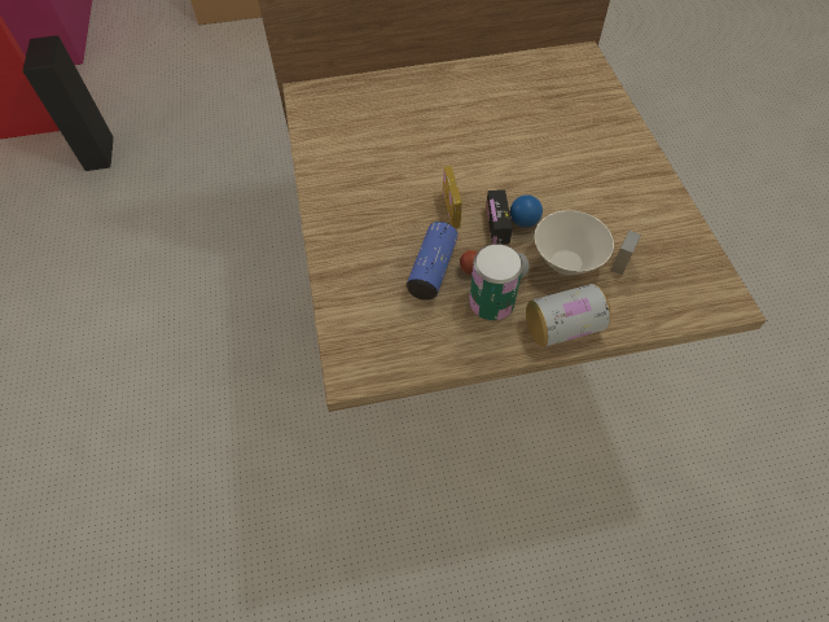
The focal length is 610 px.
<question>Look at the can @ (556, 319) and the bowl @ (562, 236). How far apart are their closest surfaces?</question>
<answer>0.022 meters.</answer>
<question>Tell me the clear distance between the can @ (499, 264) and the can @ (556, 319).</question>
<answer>0.021 meters.</answer>
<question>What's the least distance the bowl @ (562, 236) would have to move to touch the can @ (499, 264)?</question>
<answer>0.055 meters.</answer>
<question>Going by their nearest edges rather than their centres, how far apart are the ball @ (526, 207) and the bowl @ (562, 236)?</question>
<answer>0.030 meters.</answer>
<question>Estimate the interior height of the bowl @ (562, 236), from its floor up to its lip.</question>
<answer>0.059 meters.</answer>
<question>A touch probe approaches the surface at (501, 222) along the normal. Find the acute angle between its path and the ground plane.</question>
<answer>88°.</answer>
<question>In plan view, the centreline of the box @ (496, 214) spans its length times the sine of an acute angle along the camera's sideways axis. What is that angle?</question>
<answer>2°.</answer>
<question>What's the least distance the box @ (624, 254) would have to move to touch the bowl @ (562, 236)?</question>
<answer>0.011 meters.</answer>
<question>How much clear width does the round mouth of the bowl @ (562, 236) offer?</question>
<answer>0.124 meters.</answer>
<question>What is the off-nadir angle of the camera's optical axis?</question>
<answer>33°.</answer>
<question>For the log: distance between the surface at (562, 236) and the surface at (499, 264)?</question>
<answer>0.199 meters.</answer>
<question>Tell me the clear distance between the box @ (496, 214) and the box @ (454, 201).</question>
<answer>0.052 meters.</answer>
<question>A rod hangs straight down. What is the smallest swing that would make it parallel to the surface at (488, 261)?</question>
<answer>90°.</answer>
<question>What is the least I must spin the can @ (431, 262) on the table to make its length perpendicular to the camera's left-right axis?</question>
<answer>18°.</answer>
